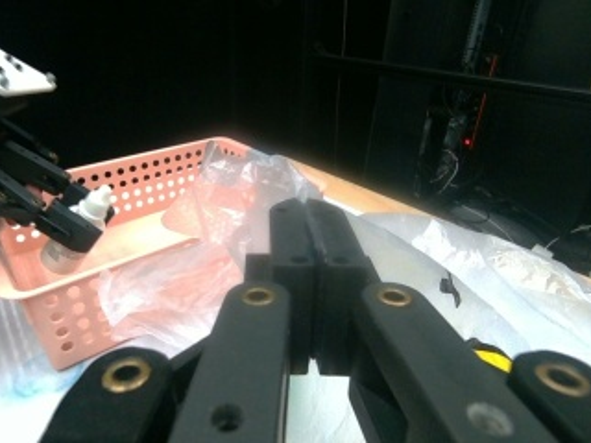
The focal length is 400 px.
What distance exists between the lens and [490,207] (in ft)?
6.38

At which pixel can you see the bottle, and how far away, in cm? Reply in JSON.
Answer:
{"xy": [63, 255], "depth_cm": 29.1}

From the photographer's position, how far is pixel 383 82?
150.6 cm

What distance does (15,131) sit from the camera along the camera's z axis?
28.5cm

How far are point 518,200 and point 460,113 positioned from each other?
47.6 cm

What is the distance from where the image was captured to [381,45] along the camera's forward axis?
54.00 inches

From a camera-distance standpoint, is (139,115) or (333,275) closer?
(333,275)

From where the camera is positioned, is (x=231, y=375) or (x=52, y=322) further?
(x=52, y=322)

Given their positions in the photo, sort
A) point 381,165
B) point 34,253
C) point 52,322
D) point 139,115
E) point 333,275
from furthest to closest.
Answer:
point 381,165
point 139,115
point 34,253
point 52,322
point 333,275

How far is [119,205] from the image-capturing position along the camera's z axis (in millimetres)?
477

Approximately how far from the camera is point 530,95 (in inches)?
38.48

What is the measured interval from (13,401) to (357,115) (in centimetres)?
144.4

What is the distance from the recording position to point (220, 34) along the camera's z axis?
135.2 centimetres

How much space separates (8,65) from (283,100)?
1336 mm

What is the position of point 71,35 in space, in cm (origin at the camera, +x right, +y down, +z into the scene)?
(-56.9, -47.1, 97.7)

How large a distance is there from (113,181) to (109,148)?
0.80m

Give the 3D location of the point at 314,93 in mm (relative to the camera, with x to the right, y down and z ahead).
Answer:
(70, -473, 1484)

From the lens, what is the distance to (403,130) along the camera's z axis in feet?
5.39
